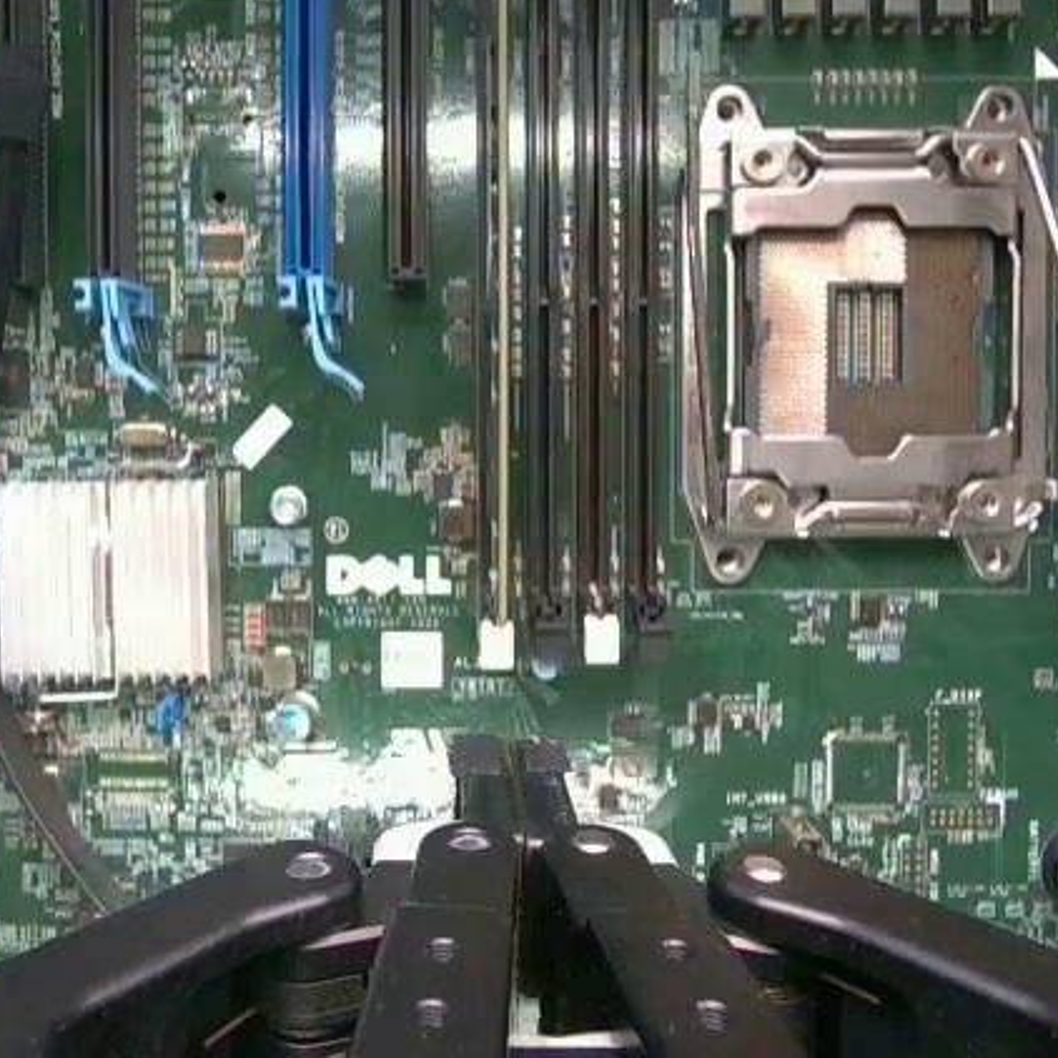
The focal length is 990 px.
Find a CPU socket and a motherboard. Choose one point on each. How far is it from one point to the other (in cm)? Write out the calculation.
CPU socket: at (861, 267), depth ≈ 20.4 cm
Motherboard: at (555, 319), depth ≈ 20.5 cm
Difference across the image ≈ 6.4 cm
Depth difference = 20.5 - 20.4 = 0.1 cm
Total distance = √(difference across the image² + depth difference²) = √(6.4² + 0.1²) = 6.4 cm
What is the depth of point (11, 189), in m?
0.192
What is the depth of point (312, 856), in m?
0.104
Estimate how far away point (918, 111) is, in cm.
20.5
